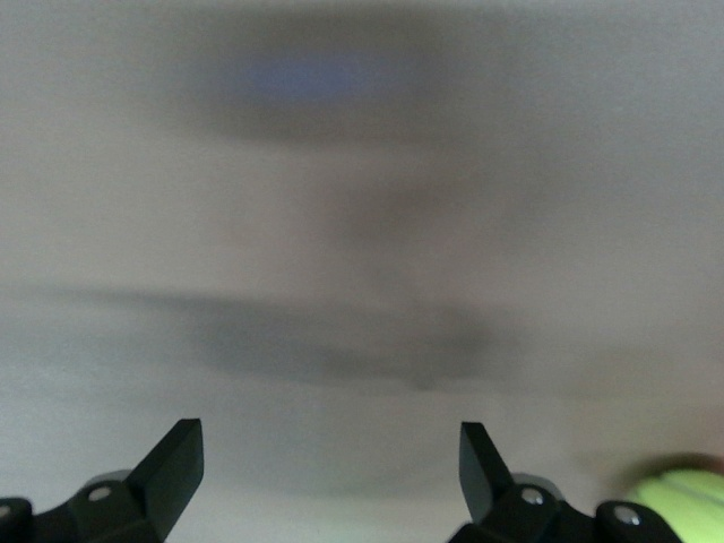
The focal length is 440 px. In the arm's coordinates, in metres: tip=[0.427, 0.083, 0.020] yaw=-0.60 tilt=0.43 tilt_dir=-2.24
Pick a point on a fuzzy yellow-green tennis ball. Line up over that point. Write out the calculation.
Fuzzy yellow-green tennis ball: pixel (687, 497)
Going straight down, the gripper lands at: (340, 384)
Offset right in the picture ≈ 0.158 m
Offset up in the picture ≈ -0.056 m
Picture right, in the arm's axes = (cos(yaw), sin(yaw)) = (cos(-0.60), sin(-0.60)) = (0.825, -0.565)
Picture up, in the arm's axes = (-sin(yaw), cos(yaw)) = (0.565, 0.825)
Move = offset right · picture right + offset up · picture up = 0.158 · (0.825, -0.565) + (-0.056) · (0.565, 0.825) = (0.099, -0.135) m
New position = tip + move = (0.427, 0.083) + (0.099, -0.135) = (0.526, -0.052) m
Distance to move = √(0.099² + (-0.135)²) = 0.167 m
Lined up before moving (within 0.02 m)? 0.167 ≥ 0.02, so no
